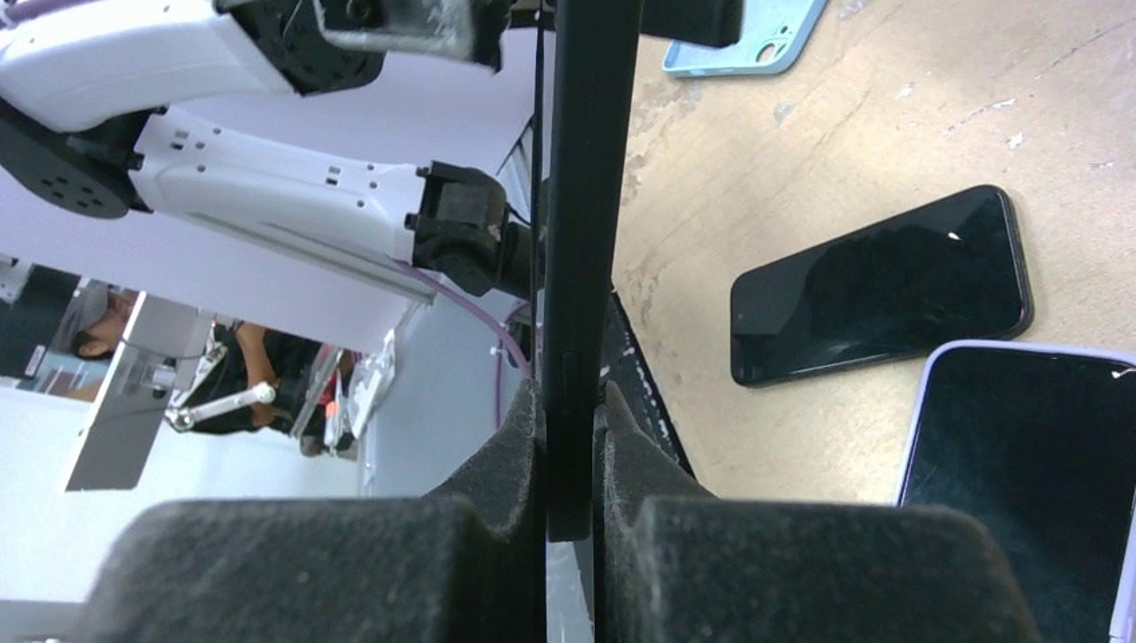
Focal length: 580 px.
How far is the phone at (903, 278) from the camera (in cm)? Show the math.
True size ≈ 14.5 cm
Opposite edges: (730, 312), (1022, 256)
Apparent size = √((1022 - 730)² + (312 - 256)²) = 297 px
Distance from the camera = focal length · true size / apparent size = 580 · 14.5 / 297 = 28.3 cm
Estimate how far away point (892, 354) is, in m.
0.261
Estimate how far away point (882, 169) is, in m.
0.302
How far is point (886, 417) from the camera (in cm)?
26.3
